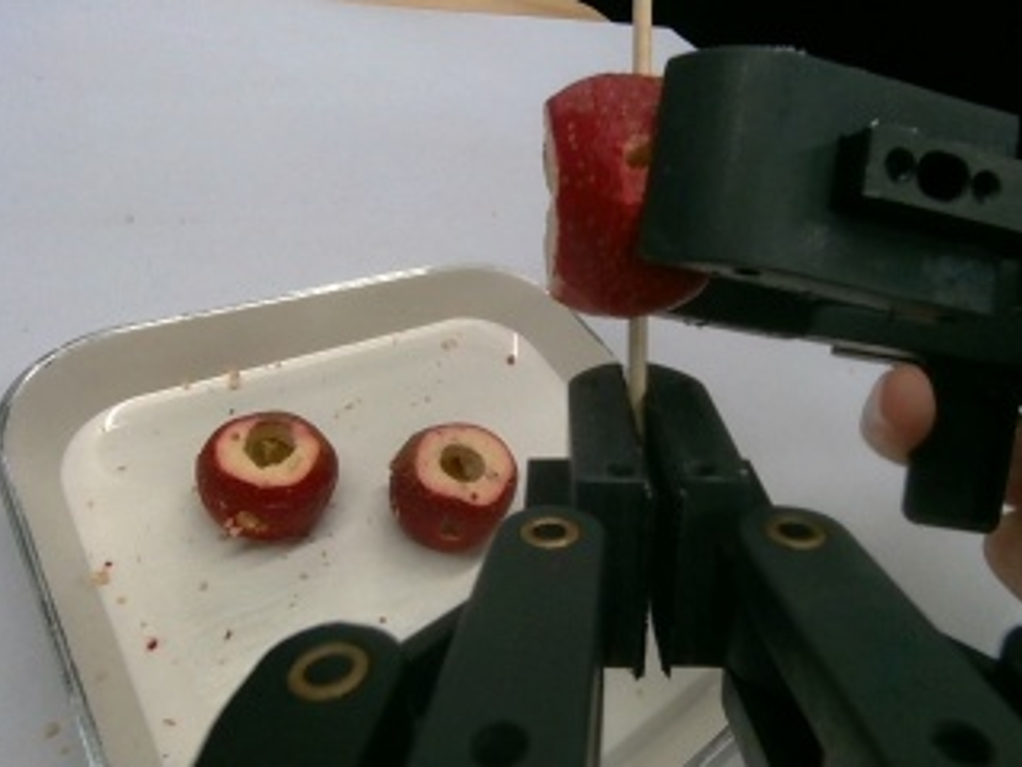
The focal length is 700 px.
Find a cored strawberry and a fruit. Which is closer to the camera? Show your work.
Cored strawberry: pixel (605, 279), depth ≈ 8.0 cm
Fruit: pixel (266, 464), depth ≈ 15.6 cm
Comparison: 8.0 < 15.6
Answer: cored strawberry
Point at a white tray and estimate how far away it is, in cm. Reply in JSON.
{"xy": [397, 353], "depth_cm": 20.9}
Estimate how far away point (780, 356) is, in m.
0.28
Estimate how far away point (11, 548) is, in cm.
14.1
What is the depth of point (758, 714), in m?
0.07
